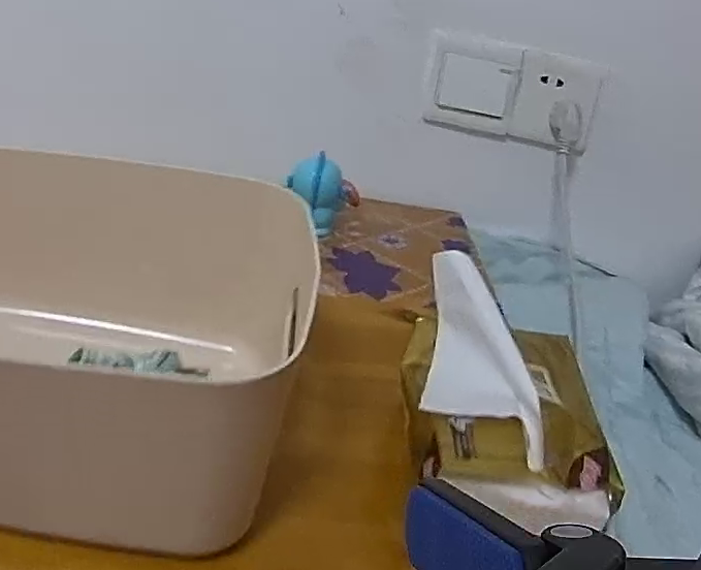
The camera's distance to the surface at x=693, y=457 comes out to 60.4 centimeters.
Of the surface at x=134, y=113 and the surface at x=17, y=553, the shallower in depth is the surface at x=17, y=553.
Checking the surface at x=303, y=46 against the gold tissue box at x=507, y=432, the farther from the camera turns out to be the surface at x=303, y=46.
